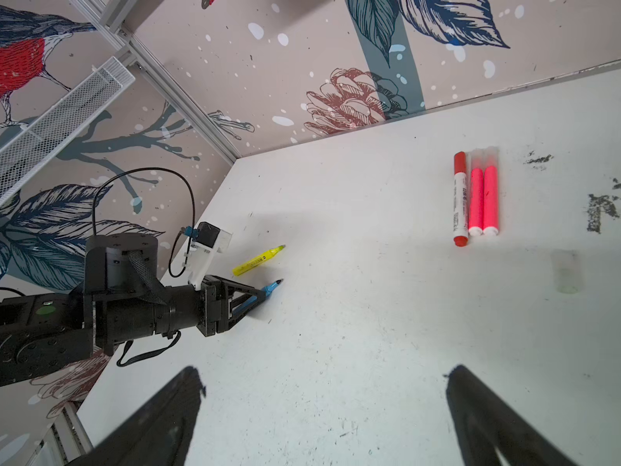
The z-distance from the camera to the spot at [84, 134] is 64.5 centimetres.
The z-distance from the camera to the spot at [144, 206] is 74.2 centimetres.
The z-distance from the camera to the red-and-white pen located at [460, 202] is 33.1 centimetres.
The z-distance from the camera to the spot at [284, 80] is 61.5 centimetres.
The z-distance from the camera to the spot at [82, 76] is 63.8 centimetres.
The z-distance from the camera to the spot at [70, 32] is 61.8 centimetres.
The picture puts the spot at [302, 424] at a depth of 31.6 centimetres.
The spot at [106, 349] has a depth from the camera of 33.4 centimetres.
